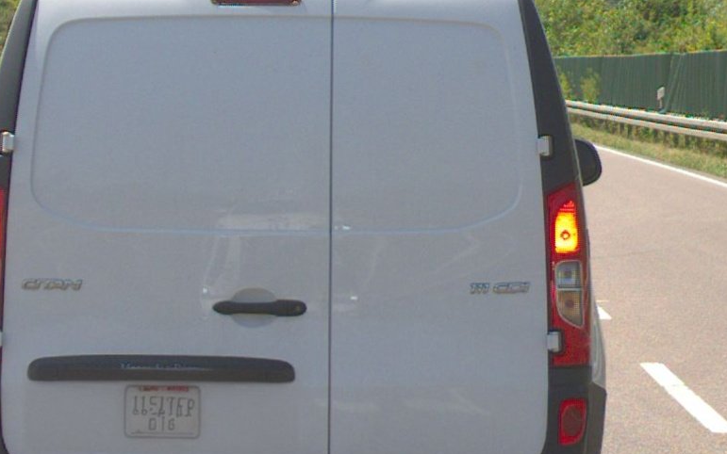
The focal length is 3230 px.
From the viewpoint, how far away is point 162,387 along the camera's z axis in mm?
8248

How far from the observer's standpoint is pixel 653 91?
244 feet

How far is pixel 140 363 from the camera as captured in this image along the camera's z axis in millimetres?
8270

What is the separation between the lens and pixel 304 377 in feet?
27.0

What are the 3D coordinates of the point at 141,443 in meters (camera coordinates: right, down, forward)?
(-0.56, 0.55, 8.26)

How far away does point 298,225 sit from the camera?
8.24m

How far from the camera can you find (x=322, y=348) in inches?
324

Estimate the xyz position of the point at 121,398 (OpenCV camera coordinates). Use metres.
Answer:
(-0.62, 0.44, 8.32)

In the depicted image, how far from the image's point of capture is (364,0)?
832cm

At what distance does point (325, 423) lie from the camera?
324 inches

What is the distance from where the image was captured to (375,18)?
8277 millimetres

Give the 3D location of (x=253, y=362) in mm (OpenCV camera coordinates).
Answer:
(-280, 342, 8259)
